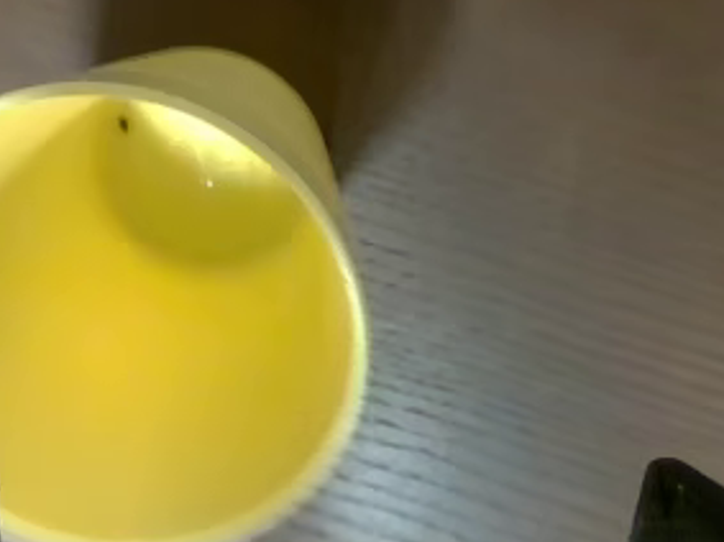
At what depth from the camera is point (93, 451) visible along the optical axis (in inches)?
5.72

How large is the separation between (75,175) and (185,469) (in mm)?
73

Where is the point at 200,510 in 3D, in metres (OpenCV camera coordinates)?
(-0.028, 0.041, 0.143)

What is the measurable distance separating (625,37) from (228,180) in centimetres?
9.3

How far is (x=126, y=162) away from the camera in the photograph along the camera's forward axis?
19.0cm

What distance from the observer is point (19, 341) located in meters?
0.150

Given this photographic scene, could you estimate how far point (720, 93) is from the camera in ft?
0.610

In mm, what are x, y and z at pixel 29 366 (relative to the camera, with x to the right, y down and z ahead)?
(-61, 18, 149)

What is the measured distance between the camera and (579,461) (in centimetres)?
22.7

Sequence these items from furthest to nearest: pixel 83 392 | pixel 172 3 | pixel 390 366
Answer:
pixel 390 366
pixel 172 3
pixel 83 392

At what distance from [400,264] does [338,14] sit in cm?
6.2

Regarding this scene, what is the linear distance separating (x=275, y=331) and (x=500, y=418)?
0.242 feet

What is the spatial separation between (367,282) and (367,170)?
0.096 feet

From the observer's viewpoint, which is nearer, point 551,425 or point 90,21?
point 90,21

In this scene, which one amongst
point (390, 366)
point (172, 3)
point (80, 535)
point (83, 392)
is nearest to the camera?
point (80, 535)

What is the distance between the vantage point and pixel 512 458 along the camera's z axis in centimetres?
22.7

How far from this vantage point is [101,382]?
0.159 metres

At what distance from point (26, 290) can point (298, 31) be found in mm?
79

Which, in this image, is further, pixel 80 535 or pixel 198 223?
pixel 198 223

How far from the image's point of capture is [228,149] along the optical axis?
19.0 centimetres

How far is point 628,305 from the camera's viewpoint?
20.8 centimetres

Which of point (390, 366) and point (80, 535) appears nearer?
point (80, 535)

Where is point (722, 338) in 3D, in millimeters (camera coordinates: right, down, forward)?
(88, 16, 212)
